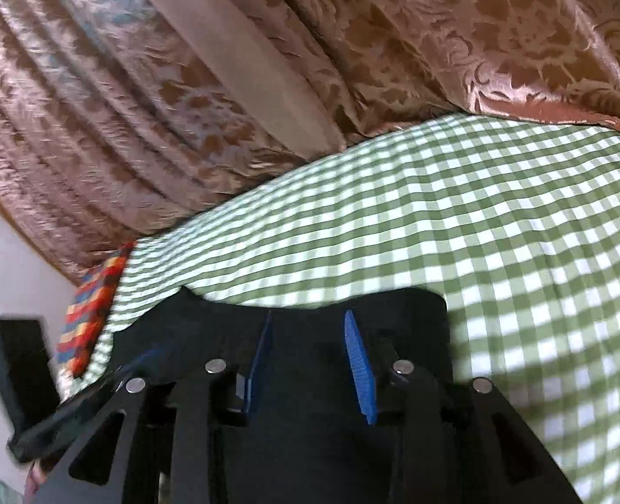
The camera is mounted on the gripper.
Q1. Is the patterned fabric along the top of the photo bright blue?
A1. No, it's a shiny brown.

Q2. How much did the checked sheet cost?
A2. The photo can't show its price.

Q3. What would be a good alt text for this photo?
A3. A gripper is held over dark cloth on a checked surface, with shiny fabric behind.

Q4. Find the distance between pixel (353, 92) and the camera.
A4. About 0.345m

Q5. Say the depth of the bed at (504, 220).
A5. About 0.206m

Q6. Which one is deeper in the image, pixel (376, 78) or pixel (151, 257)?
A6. Pixel (151, 257)

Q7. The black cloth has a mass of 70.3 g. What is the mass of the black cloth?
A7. 70.3 g

